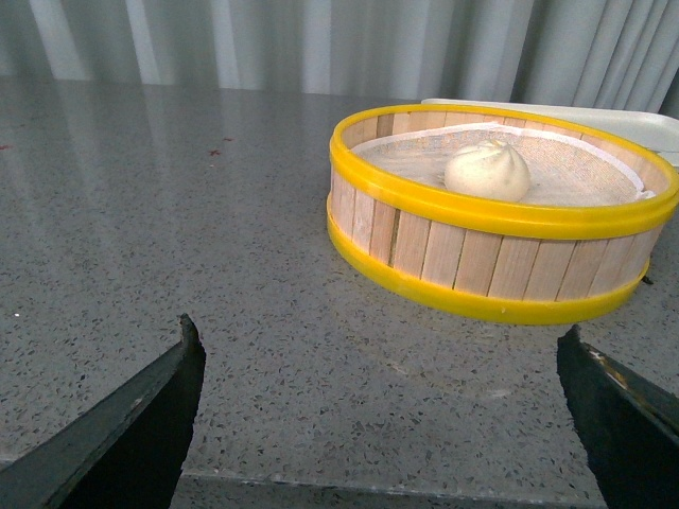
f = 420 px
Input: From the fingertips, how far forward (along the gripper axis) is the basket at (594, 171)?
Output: 9.6 inches.
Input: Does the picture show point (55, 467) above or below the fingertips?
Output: Below.
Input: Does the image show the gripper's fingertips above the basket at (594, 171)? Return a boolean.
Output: False.
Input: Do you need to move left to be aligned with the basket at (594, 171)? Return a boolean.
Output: False
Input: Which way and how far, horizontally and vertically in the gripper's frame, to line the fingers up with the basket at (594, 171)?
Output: 7.6 inches right, then 1.4 inches down.
